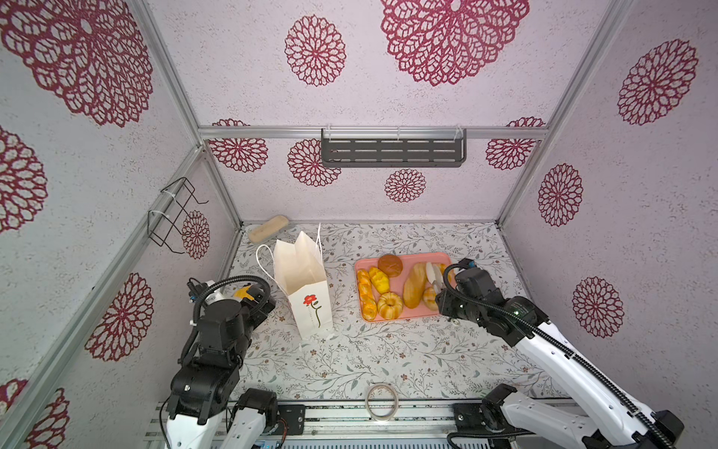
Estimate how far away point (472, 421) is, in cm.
74.9
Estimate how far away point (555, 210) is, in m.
0.959
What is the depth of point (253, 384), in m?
0.827
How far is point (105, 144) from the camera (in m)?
0.623
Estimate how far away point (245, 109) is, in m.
0.903
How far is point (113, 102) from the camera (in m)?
0.639
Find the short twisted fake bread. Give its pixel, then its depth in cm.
(380, 280), 100.6 cm
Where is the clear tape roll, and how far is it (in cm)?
(395, 394), 78.0 cm
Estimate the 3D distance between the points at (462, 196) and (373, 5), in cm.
74.7
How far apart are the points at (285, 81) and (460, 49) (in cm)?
51.2
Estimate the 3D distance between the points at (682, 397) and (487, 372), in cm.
39.2
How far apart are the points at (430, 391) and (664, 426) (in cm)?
50.4
